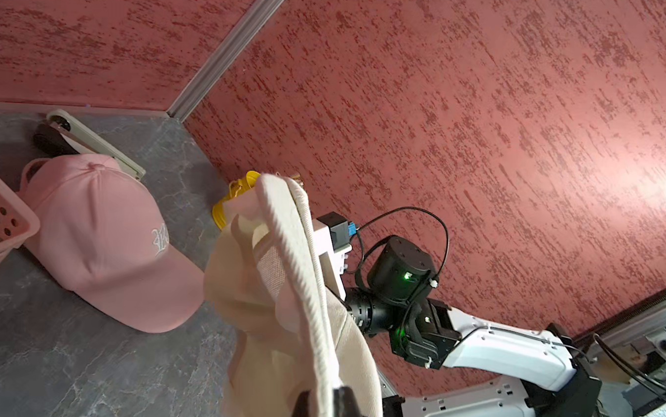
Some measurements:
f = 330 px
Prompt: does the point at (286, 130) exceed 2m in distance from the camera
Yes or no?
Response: No.

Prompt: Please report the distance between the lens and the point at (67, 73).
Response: 0.546m.

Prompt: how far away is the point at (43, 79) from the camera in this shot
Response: 0.521m.

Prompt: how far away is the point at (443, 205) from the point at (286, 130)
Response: 0.413m.

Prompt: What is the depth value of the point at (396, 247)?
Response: 0.406m.

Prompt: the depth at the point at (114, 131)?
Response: 0.629m.

